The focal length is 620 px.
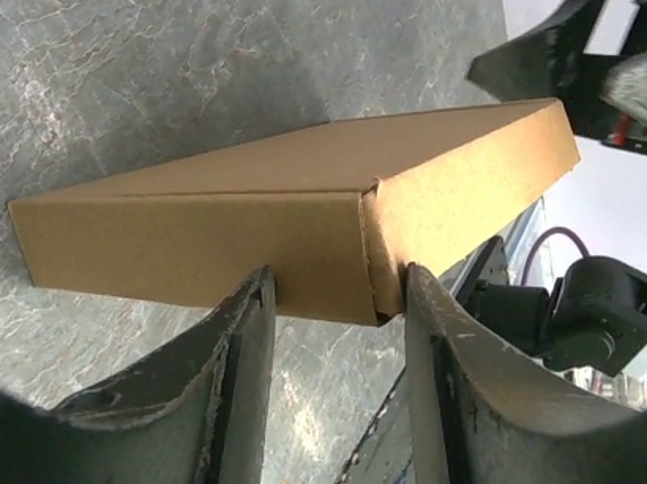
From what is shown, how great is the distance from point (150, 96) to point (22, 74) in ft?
0.18

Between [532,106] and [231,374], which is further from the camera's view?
[532,106]

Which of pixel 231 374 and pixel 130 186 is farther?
pixel 130 186

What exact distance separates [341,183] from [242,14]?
0.605 ft

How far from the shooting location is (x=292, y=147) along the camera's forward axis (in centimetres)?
24.1

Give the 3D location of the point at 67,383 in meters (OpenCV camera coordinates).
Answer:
(-0.089, 0.049, 0.222)

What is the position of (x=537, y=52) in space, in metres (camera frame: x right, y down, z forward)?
(0.119, -0.106, 0.334)

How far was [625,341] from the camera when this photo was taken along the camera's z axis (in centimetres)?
46.4

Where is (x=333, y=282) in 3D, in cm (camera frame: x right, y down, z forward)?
(0.2, 0.9, 14.4)

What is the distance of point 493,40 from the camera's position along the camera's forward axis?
24.69 inches

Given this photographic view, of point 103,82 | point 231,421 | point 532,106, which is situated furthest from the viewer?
point 532,106

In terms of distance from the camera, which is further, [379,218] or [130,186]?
[130,186]

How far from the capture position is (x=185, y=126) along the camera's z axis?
0.868ft

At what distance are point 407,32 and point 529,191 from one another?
0.26 meters

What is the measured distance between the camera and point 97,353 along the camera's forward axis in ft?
0.76

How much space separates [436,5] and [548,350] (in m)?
0.29

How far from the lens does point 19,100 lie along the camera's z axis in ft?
0.66

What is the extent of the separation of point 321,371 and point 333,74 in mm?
174

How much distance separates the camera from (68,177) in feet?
0.72

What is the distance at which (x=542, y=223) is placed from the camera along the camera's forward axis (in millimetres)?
800

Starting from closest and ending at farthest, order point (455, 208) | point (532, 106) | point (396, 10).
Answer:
point (455, 208) < point (532, 106) < point (396, 10)

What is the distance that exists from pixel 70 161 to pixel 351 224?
12.8cm

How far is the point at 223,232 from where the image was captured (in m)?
0.16
